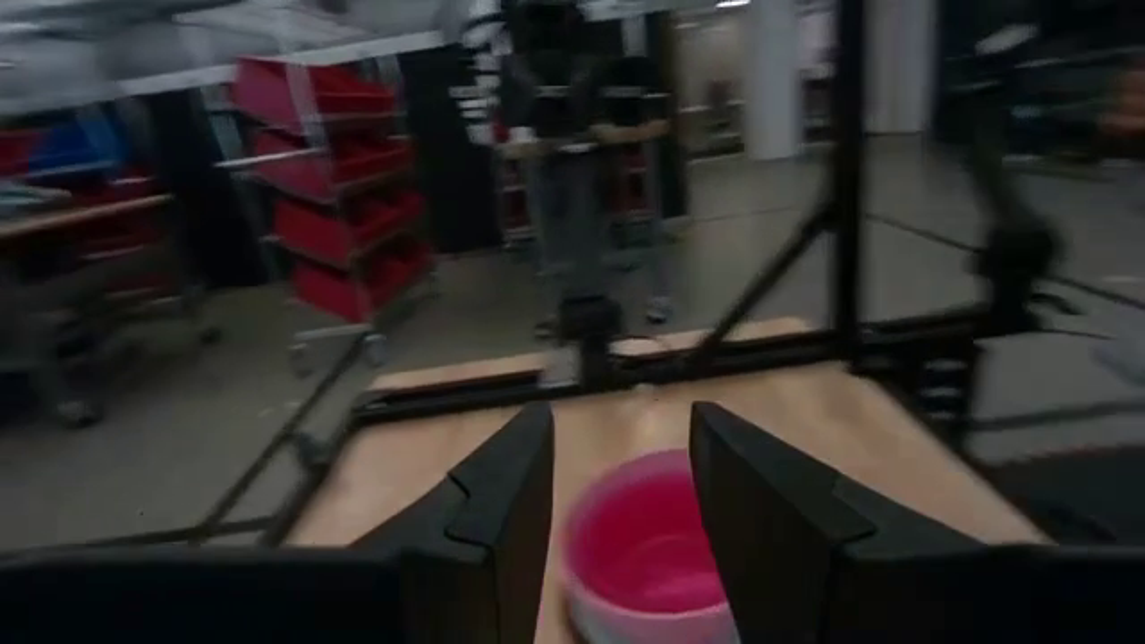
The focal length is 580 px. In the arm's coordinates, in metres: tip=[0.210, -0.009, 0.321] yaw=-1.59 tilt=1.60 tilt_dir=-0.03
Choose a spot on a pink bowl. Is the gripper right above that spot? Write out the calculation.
Pink bowl: at (646, 591)
Spot straight below the gripper: below the picture
Gap right in the picture ≈ 0.006 m
Gap up in the picture ≈ 0.212 m
Picture right, in the arm's axes = (cos(yaw), sin(yaw)) = (cos(-1.59), sin(-1.59)) = (-0.019, -1.000)
Picture up, in the arm's axes = (-sin(yaw), cos(yaw)) = (1.000, -0.019)
Move = gap right × picture right + gap up × picture up = 0.006 × (-0.019, -1.000) + 0.212 × (1.000, -0.019) = (0.212, -0.010) m
New position = tip + move = (0.210, -0.009) + (0.212, -0.010) = (0.422, -0.019) m
Length of the move = √(0.212² + (-0.010)²) = 0.212 m
Lined up (within 0.02 m)? 0.212 ≥ 0.02, so no
